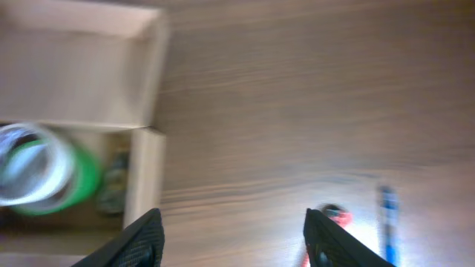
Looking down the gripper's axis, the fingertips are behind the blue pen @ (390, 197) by 8.8 inches.
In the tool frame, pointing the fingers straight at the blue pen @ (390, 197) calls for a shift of 9.3 inches to the right and 6.8 inches down.
